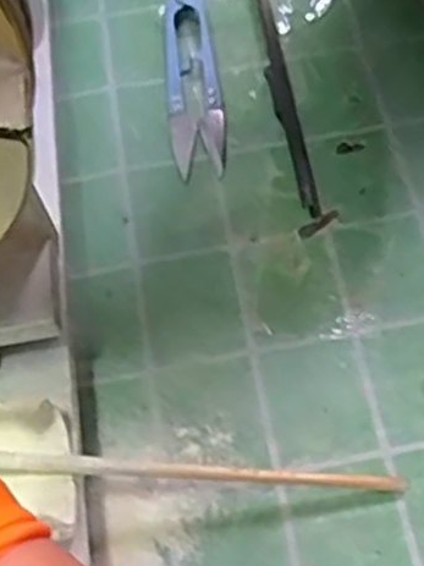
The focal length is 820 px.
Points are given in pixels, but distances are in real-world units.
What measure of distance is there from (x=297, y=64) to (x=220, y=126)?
0.157 ft

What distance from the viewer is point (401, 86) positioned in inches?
14.40

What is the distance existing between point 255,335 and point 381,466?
68mm

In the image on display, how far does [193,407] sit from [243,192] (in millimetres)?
97

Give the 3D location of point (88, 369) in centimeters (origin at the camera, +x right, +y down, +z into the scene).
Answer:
(-4.5, 3.2, 30.8)

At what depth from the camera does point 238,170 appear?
13.72 inches

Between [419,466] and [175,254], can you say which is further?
[175,254]

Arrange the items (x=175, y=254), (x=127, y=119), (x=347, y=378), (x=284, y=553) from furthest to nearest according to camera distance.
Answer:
(x=127, y=119)
(x=175, y=254)
(x=347, y=378)
(x=284, y=553)

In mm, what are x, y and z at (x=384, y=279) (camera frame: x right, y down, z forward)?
(67, -1, 312)

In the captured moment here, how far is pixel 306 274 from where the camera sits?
31.8 cm

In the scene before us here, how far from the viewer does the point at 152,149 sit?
0.36m

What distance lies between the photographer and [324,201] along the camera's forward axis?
33.4cm

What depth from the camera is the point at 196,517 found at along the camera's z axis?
0.899ft

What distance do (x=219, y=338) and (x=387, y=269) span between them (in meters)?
0.07

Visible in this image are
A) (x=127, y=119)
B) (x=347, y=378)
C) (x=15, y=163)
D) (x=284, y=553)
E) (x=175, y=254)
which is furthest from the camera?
(x=127, y=119)

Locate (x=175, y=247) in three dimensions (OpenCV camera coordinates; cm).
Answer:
(-1.4, -1.4, 33.3)

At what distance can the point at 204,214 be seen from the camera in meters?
0.34

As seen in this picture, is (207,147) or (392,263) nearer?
(392,263)

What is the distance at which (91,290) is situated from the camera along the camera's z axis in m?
0.33

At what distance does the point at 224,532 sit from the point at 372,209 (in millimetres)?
143

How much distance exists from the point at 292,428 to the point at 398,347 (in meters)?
0.05

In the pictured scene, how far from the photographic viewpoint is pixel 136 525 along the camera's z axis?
0.27 meters

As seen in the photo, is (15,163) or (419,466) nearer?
(15,163)
